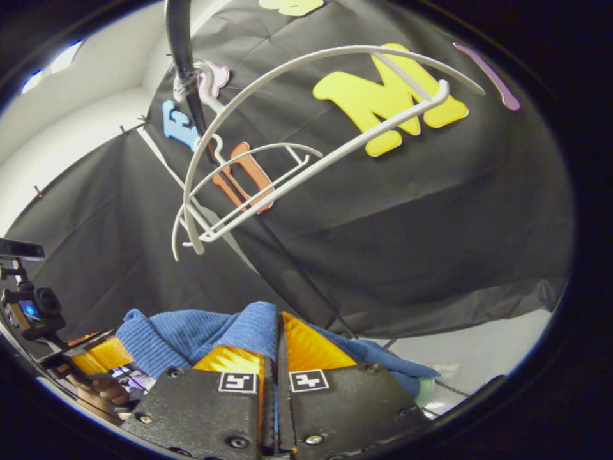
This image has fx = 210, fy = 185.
When pixel (175, 160) and pixel (259, 319) are compared by camera distance, the farther is pixel (175, 160).
When pixel (315, 347) and pixel (291, 141) are compared by camera distance, the farther is pixel (291, 141).
When pixel (266, 253) and pixel (423, 179) are compared by camera distance, the farther is pixel (266, 253).
The Euclidean distance from pixel (266, 253) to pixel (315, 347) measures 900 mm.
Seen from the camera, pixel (430, 319) lies at a depth of 810 mm.
The straight-line distance between pixel (175, 160) and pixel (430, 319) is 1592 mm.
The distance separating pixel (291, 141) and pixel (259, 319) is roughly 608 mm.
